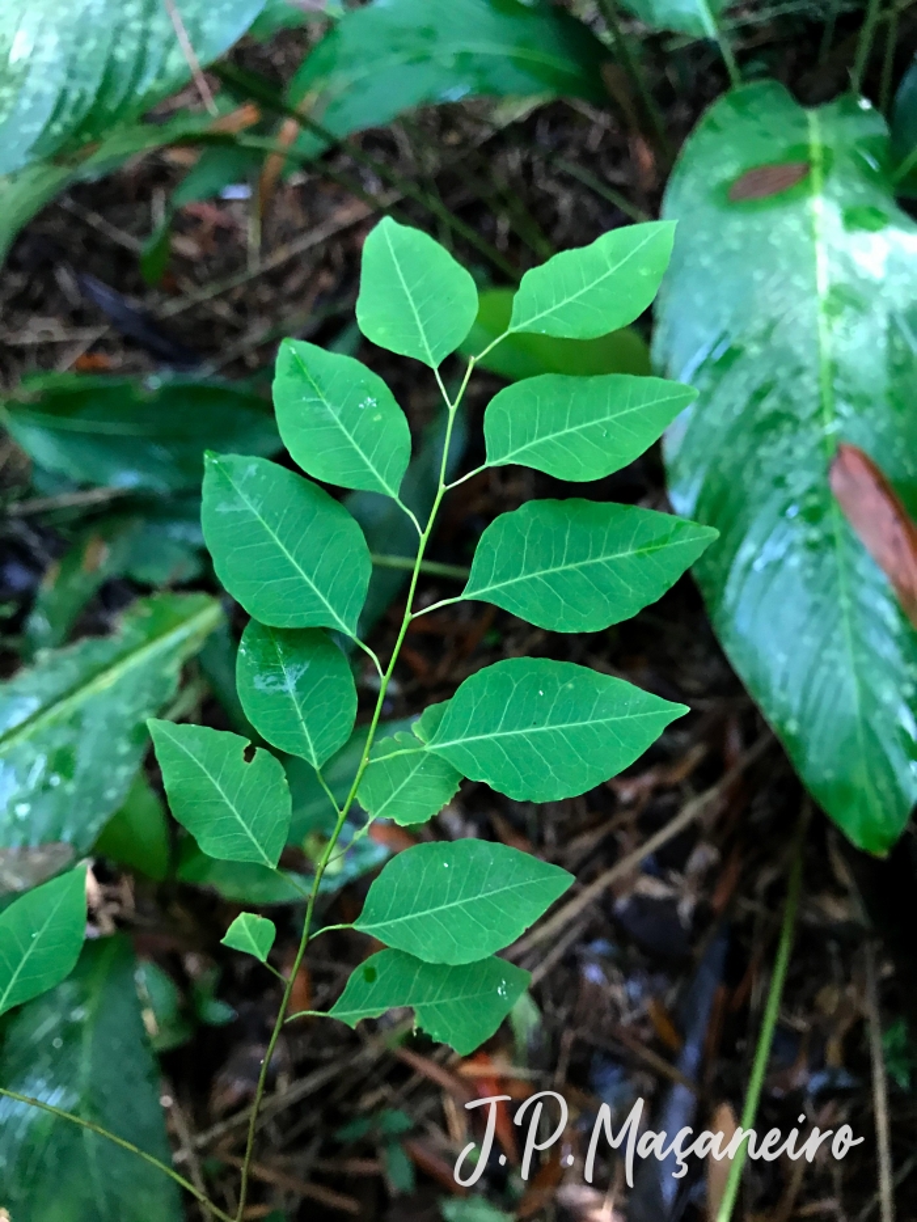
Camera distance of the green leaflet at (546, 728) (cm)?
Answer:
19.8cm.
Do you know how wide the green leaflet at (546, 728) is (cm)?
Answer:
2.9cm.
